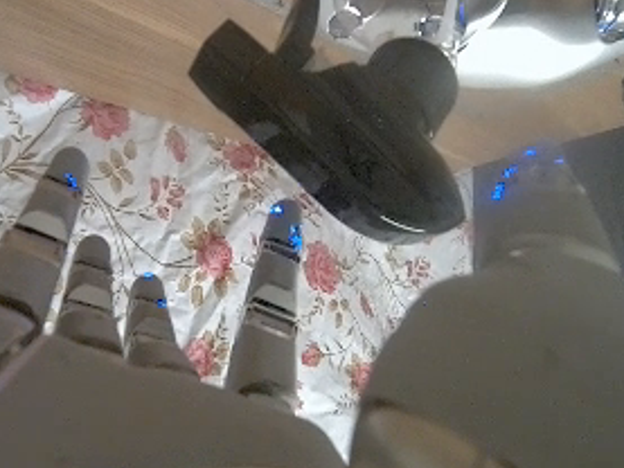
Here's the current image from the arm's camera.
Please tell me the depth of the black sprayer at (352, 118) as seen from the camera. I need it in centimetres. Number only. 15.5
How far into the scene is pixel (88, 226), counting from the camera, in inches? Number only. 21.2
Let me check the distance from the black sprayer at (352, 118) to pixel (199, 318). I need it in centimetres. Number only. 50.6
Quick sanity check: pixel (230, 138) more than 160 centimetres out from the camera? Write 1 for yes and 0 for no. 0
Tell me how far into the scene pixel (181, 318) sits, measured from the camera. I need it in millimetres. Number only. 602
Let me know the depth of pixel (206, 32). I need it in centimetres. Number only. 47.7
